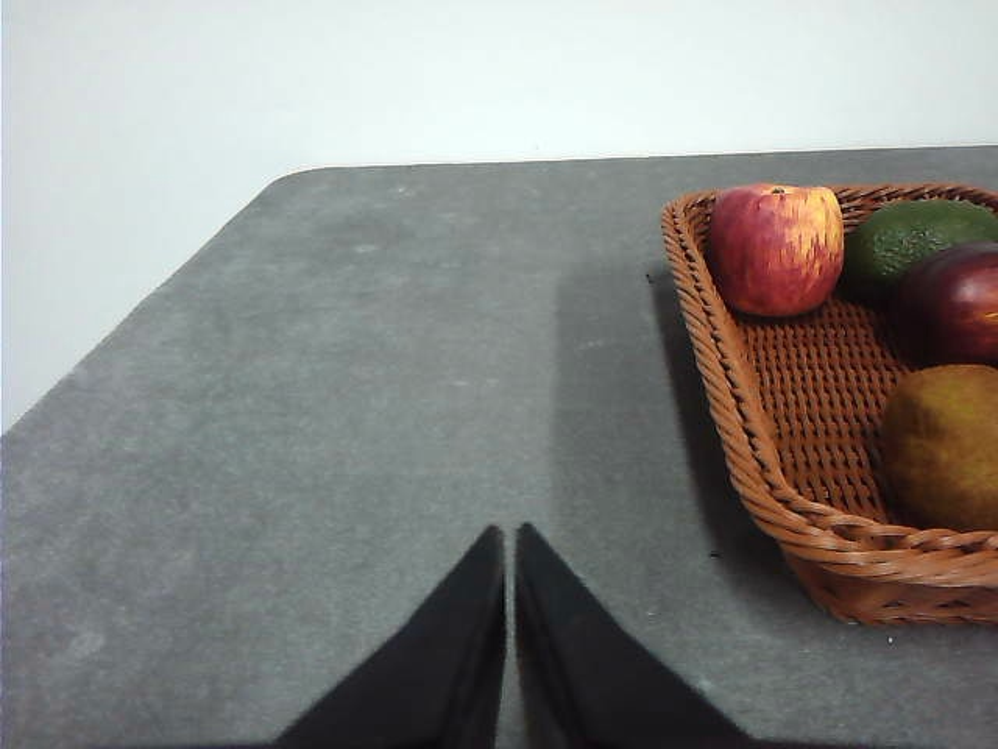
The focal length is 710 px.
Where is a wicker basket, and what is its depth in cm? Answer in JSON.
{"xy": [799, 386], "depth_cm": 34.1}
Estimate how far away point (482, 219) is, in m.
0.59
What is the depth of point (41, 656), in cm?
24.5
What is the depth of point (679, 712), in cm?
7.1
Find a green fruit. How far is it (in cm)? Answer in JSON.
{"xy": [906, 233], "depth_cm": 36.9}
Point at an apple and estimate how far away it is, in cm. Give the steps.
Location: (777, 234)
Edges: (775, 184), (775, 315)
Size in pixels = 315 - 184 = 131 px
True size ≈ 6.8 cm
Depth = focal length × true size / size in pixels = 710 × 6.8 / 131 = 36.9 cm
